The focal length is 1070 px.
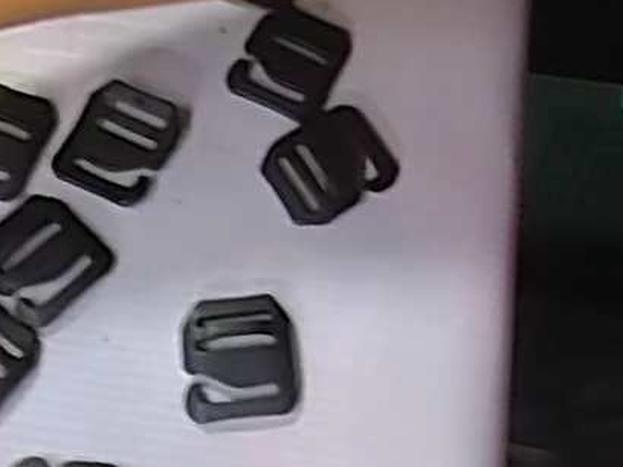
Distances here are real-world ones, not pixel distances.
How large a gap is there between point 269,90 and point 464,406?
112 millimetres

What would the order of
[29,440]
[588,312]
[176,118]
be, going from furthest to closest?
[588,312], [176,118], [29,440]

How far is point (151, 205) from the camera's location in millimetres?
317

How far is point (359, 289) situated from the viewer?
30.5 centimetres

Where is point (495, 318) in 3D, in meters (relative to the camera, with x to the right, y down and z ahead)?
(0.052, 0.024, 0.302)

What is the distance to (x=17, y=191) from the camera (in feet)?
1.045

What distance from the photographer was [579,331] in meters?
0.444

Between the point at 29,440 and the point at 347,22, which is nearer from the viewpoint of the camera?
the point at 29,440

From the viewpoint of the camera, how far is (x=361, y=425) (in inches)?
11.50

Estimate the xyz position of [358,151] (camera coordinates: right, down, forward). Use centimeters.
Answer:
(1.4, -2.4, 31.9)

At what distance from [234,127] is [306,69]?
0.029m

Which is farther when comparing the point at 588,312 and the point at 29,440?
the point at 588,312

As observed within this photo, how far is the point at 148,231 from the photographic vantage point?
314 millimetres

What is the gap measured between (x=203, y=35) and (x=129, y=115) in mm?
35

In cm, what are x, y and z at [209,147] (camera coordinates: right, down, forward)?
(-3.0, -2.6, 32.2)

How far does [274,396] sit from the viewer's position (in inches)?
11.59

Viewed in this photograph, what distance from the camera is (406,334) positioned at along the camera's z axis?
30.0 centimetres

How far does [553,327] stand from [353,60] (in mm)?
172

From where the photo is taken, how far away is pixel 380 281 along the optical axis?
30.5cm

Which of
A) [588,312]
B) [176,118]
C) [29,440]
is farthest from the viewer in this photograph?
[588,312]

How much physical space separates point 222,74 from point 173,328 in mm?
81

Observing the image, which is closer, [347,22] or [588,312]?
[347,22]

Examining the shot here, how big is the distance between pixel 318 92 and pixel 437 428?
0.353 ft
